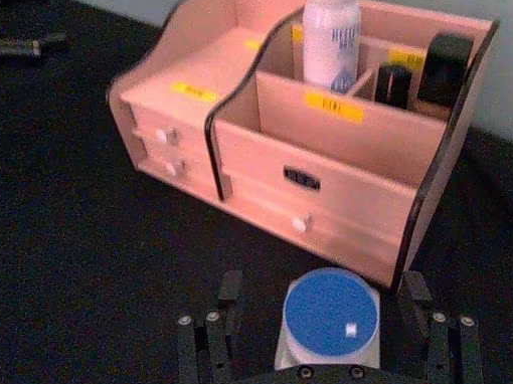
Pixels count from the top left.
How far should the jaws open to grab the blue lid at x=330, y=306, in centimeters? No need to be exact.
5 centimeters
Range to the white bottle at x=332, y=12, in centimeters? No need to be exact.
28 centimeters
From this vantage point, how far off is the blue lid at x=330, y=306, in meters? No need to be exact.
0.21 meters
